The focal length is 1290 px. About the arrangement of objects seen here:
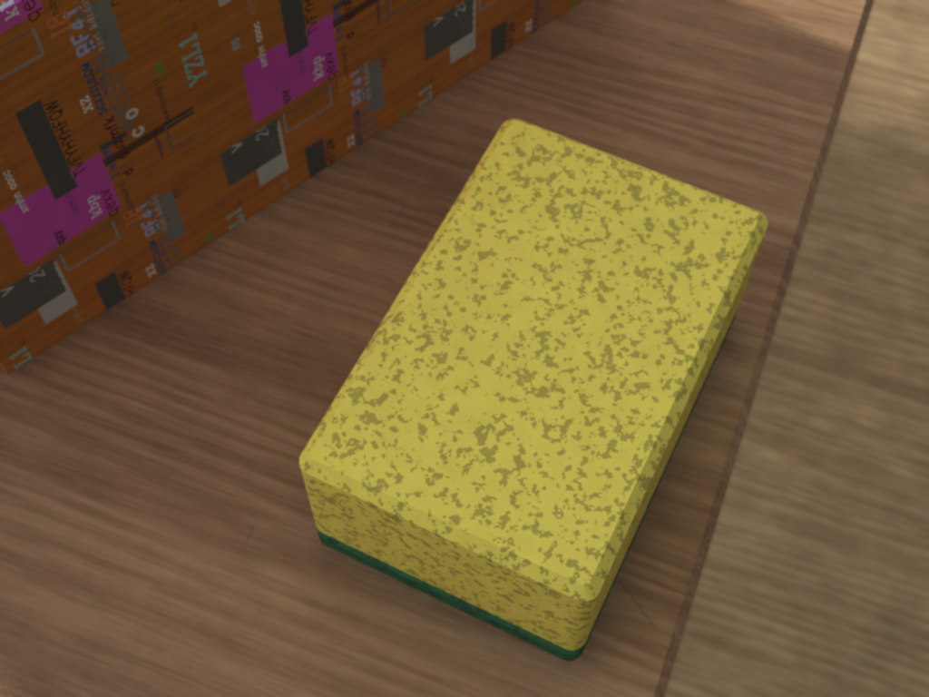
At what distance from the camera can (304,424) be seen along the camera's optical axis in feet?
0.876

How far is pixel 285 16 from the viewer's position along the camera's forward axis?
0.827 feet

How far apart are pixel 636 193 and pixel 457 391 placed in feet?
0.181

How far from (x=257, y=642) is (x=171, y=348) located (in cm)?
6.8

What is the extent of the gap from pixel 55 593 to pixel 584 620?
0.104 meters

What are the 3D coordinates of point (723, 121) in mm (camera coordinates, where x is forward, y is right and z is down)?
(306, 62, -54)

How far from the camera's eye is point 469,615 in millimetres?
247

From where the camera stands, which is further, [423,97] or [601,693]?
[423,97]

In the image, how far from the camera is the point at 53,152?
235mm

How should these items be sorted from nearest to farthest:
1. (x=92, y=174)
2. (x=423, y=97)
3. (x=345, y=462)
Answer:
(x=345, y=462) → (x=92, y=174) → (x=423, y=97)

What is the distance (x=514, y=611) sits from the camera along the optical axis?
23.1 centimetres

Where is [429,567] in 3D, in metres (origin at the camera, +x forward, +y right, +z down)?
(0.234, -0.006, 0.040)

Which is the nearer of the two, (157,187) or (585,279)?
(585,279)

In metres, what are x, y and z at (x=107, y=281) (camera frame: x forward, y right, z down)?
(0.273, -0.076, -0.014)

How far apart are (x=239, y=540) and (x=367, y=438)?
47mm

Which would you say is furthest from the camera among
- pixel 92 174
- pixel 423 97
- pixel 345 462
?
pixel 423 97

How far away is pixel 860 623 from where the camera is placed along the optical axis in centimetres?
103.4

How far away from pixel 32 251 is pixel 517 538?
11.1 centimetres

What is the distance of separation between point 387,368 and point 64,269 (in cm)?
7.6

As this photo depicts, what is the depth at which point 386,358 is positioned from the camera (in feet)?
0.759

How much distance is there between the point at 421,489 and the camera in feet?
0.718

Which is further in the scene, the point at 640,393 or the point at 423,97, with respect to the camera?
the point at 423,97

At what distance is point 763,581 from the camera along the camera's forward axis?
3.447 ft
